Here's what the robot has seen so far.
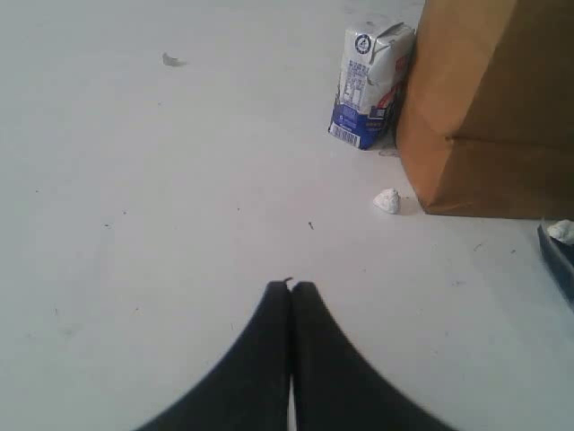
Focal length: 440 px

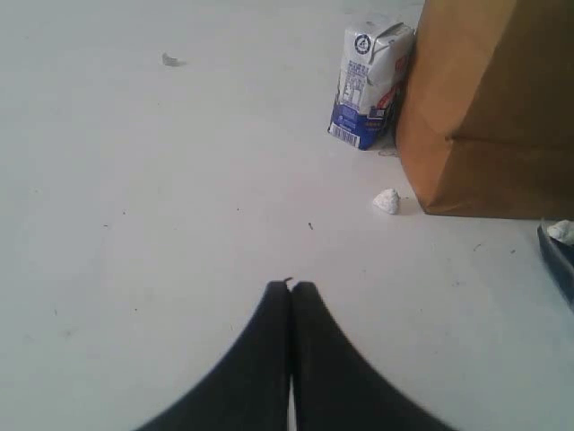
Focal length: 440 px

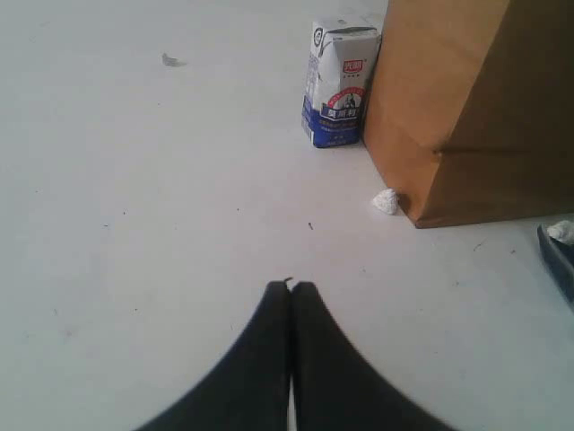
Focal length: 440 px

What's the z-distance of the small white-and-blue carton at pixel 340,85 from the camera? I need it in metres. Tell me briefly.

Roughly 0.351 meters.

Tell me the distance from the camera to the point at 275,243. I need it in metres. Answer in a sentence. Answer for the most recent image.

I'd say 0.310 meters.

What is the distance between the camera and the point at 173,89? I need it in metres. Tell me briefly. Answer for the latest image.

0.452 meters, roughly.

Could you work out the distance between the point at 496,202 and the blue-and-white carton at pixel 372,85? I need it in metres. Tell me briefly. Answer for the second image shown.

Approximately 0.132 meters.

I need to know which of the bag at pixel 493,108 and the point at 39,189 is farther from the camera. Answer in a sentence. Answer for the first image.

The point at 39,189 is farther.

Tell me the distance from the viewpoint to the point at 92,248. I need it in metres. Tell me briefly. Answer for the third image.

0.293 meters, roughly.

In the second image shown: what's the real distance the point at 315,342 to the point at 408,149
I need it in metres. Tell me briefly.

Roughly 0.306 meters in a straight line.

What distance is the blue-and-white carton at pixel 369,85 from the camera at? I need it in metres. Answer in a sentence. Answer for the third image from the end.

The blue-and-white carton at pixel 369,85 sits about 0.363 meters away.

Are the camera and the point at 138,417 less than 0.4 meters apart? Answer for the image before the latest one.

yes

